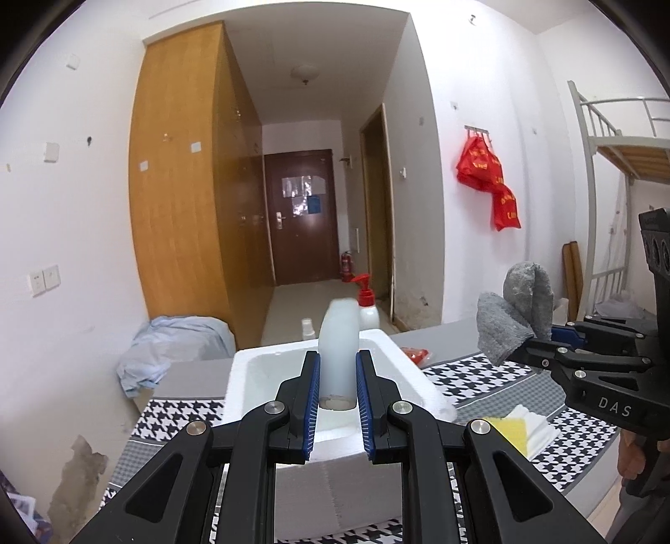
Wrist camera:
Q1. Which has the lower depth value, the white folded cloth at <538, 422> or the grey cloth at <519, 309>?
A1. Looks like the grey cloth.

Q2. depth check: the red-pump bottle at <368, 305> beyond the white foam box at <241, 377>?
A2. Yes

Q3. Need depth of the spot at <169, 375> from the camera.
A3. Looks like 48.7 centimetres.

